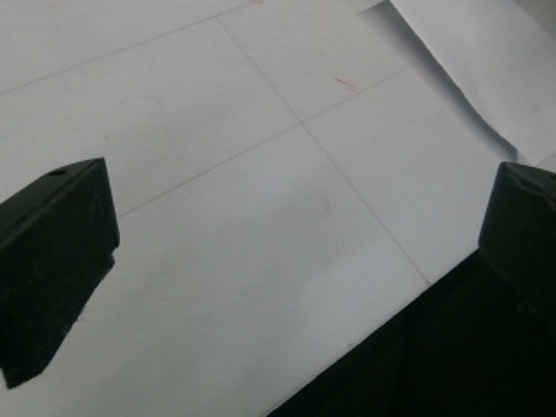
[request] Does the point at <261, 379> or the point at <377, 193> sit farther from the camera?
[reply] The point at <377, 193>
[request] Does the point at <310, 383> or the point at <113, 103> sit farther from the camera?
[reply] The point at <113, 103>
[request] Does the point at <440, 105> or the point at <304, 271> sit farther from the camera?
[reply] The point at <440, 105>
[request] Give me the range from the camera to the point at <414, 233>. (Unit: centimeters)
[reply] 19 cm
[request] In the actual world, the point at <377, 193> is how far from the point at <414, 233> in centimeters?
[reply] 3 cm
